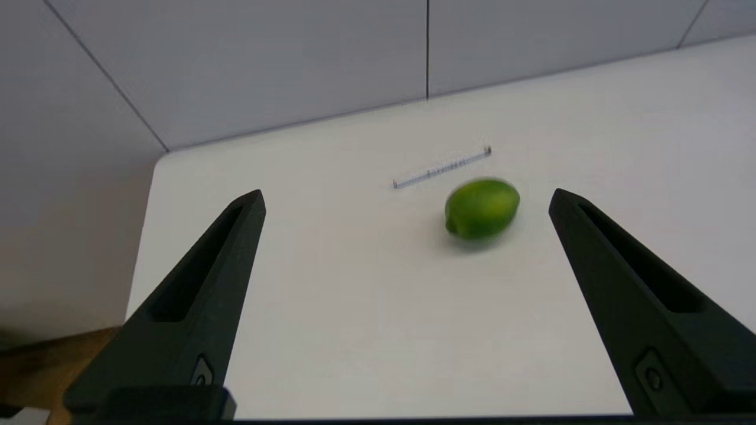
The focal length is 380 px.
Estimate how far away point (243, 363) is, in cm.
39.3
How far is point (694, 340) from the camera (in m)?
0.07
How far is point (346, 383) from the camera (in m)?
0.37
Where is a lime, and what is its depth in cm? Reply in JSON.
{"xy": [484, 201], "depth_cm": 39.8}
